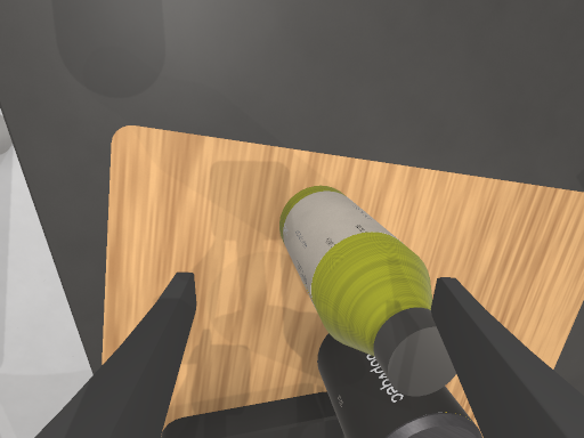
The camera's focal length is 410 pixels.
How far into the scene is the can at column 381, row 404, counting from the camera (cm)? Roughly is fine. Digits only.
=> 24
Find the depth of the bottle at column 366, row 288. (Unit: cm) Roughly is fine. Digits only.
=> 17
Where along the depth axis is pixel column 497, row 266, counting from the camera (cm)? Roughly is fine. Digits only.
=> 33
Which is more close to camera, pixel column 45, row 400 or pixel column 329, row 391?
=> pixel column 329, row 391
Tell me the distance from the camera to pixel column 468, row 175. (Unit: cm) Roughly is fine. Digits only.
=> 30
Estimate the camera's range to pixel column 350, row 126. (Unit: cm) Roughly is fine. Digits only.
=> 27
The bottle at column 366, row 288 from the can at column 381, row 404, distance (cm)? Roughly is fine. Digits only.
=> 11
Say how far pixel column 497, row 266 is from pixel column 250, row 202. (Unit: cm) Roughly is fine. Digits only.
=> 21
